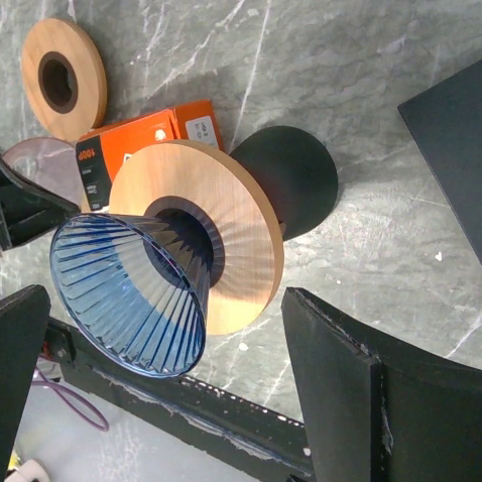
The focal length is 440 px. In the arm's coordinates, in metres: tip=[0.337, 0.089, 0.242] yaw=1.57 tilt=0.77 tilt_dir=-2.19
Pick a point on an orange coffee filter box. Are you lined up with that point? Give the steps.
Orange coffee filter box: at (185, 121)
Going straight down, the gripper lands at: (375, 154)
Error right in the image ≈ -0.135 m
Error up in the image ≈ 0.014 m
Image right, in the arm's axes = (cos(yaw), sin(yaw)) = (cos(1.57), sin(1.57)) = (0.001, 1.000)
Image up, in the arm's axes = (-sin(yaw), cos(yaw)) = (-1.000, 0.001)
Move = error right × image right + error up × image up = -0.135 × (0.001, 1.000) + 0.014 × (-1.000, 0.001) = (-0.014, -0.135) m
New position = tip + move = (0.337, 0.089) + (-0.014, -0.135) = (0.323, -0.046) m
Length of the move = √((-0.014)² + (-0.135)²) = 0.136 m
Lined up (within 0.02 m)? 0.136 ≥ 0.02, so no
